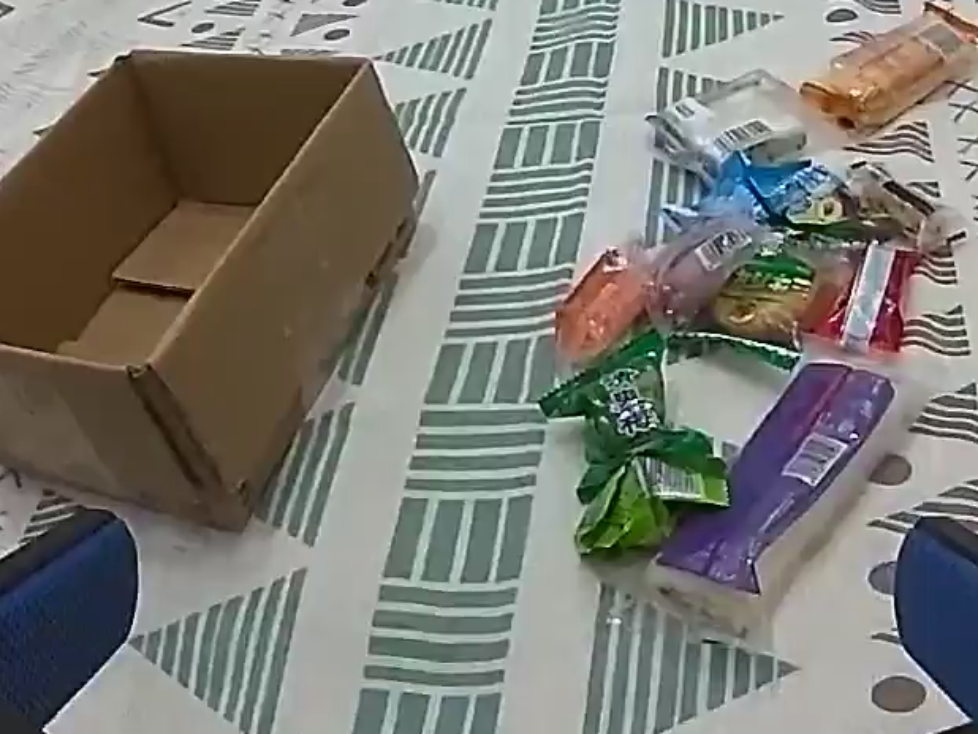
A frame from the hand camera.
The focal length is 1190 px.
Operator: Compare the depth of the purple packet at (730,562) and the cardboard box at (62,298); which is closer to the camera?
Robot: Pretty sure it's the purple packet.
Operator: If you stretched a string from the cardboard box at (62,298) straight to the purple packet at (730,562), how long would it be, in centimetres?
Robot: Estimated: 34.2 centimetres.
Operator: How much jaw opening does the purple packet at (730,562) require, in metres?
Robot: 0.040 metres wide.
